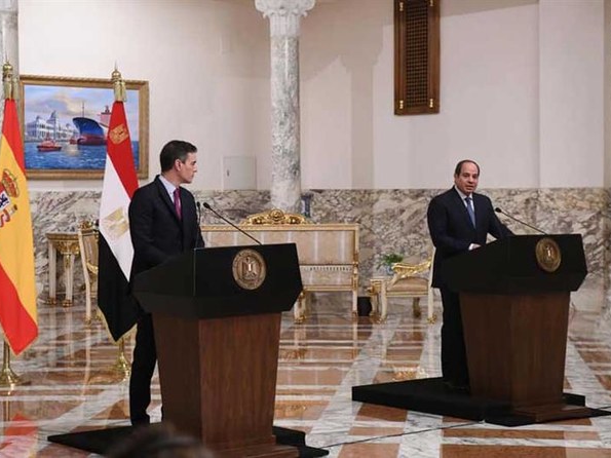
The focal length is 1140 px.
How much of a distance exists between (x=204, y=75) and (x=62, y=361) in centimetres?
664

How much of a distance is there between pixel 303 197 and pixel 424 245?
1790 millimetres

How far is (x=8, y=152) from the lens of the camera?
8.12m

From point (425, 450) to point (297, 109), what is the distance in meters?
8.65

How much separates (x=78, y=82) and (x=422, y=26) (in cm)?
440

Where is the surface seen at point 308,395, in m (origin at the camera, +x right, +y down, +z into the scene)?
(0.02, 1.10, 7.54)

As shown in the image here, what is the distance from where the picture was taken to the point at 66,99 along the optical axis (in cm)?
1428

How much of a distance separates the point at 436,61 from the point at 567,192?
255 centimetres

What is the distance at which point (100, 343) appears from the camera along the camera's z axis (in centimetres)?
1061

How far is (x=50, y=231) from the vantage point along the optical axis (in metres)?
14.2

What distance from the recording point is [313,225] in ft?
42.6

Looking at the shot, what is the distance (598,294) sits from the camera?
43.3 feet

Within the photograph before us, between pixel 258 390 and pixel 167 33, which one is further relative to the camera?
pixel 167 33

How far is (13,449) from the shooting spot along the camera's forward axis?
19.1 ft

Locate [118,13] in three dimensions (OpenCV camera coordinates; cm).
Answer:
(-238, -274, 1459)

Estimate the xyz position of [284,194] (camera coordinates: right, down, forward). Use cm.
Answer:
(-25, -42, 1397)

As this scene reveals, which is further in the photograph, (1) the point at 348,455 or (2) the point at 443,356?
(2) the point at 443,356

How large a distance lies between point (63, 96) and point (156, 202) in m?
8.83

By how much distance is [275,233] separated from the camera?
1297 centimetres

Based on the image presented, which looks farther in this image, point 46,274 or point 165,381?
point 46,274

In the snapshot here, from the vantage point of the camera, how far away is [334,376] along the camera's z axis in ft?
27.7

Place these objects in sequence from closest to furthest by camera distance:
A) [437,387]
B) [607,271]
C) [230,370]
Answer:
[230,370], [437,387], [607,271]

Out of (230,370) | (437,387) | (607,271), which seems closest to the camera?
(230,370)
